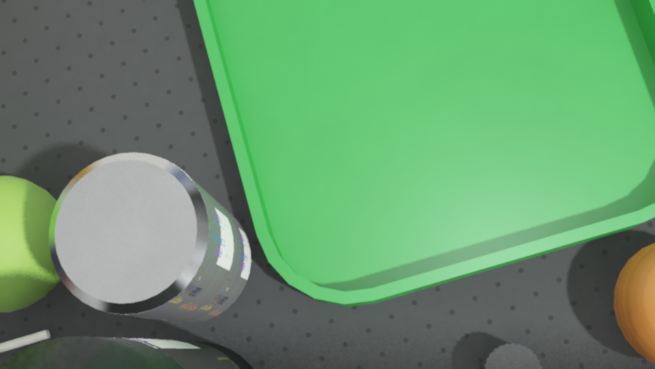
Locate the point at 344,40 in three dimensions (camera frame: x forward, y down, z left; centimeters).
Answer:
(48.1, -8.0, -1.0)

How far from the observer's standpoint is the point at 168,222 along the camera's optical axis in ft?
1.14

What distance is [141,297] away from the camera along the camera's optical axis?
0.34 metres

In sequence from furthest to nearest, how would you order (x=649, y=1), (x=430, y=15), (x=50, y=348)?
1. (x=430, y=15)
2. (x=649, y=1)
3. (x=50, y=348)

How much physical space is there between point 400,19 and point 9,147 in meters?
0.23

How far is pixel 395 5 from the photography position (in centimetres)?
48.3

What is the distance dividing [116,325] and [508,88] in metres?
0.25

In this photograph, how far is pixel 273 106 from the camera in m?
0.48

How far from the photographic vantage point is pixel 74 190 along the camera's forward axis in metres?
0.35

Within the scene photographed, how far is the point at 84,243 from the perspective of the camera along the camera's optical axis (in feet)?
1.14

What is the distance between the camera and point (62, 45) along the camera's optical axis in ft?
1.62

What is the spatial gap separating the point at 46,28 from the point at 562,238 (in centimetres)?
30.9

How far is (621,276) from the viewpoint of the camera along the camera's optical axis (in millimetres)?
420

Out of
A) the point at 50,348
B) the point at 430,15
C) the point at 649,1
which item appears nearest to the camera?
the point at 50,348

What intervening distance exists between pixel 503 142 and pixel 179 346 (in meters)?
0.21

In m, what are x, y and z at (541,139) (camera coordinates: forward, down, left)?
(0.464, -0.024, -0.115)

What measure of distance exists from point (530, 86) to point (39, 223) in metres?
0.27

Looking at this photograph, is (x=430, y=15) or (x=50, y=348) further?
(x=430, y=15)

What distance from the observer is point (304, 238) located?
1.515 feet

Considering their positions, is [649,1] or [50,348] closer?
[50,348]

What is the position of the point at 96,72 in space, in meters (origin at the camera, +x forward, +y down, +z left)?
(0.490, -0.063, 0.131)

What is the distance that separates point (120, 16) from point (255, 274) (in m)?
0.17
